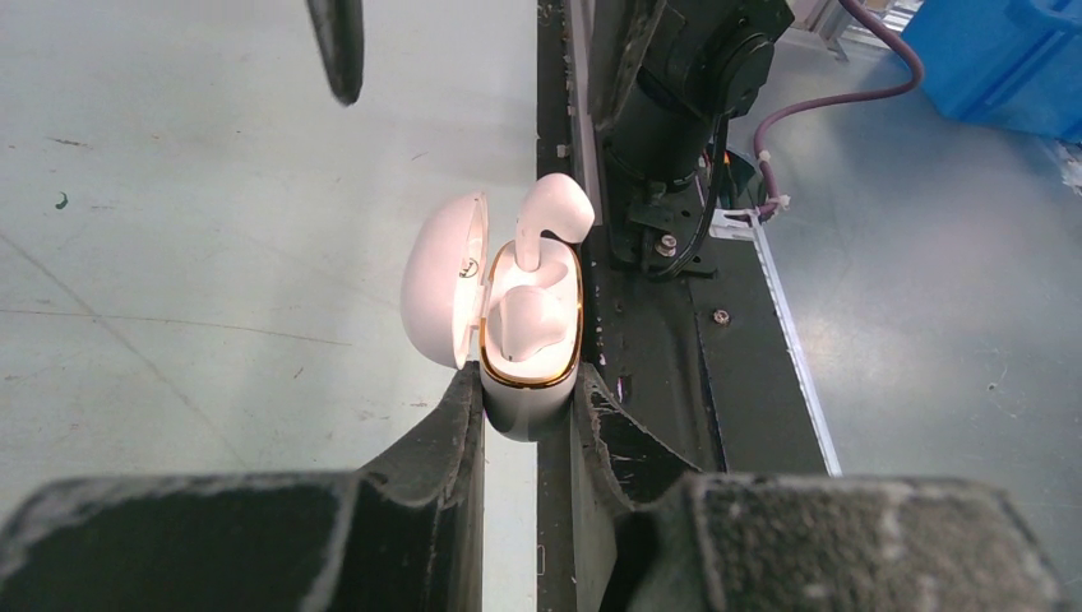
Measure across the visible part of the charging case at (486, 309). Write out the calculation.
True span: about 4.2 cm
Edge pixels: (408, 261), (577, 365)
Apparent span = sqrt((577 - 408)^2 + (365 - 261)^2) = 198 px
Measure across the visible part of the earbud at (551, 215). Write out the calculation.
True span: about 2.0 cm
Edge pixels: (515, 239), (584, 195)
Apparent span = sqrt((584 - 515)^2 + (239 - 195)^2) = 82 px
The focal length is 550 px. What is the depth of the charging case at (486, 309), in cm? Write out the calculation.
Distance from the camera = focal length * true span / apparent span = 550 * 4.2 / 198 = 11.7 cm
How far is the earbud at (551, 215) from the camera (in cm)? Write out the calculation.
Distance from the camera = focal length * true span / apparent span = 550 * 2.0 / 82 = 13.4 cm
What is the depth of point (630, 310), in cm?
31.9
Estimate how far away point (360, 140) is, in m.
0.355
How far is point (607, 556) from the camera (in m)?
0.066
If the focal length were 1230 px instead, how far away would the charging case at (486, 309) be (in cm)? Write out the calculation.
Distance from the camera = focal length * true span / apparent span = 1230 * 4.2 / 198 = 26.1 cm
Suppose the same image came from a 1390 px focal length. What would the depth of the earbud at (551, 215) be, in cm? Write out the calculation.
Distance from the camera = focal length * true span / apparent span = 1390 * 2.0 / 82 = 33.9 cm
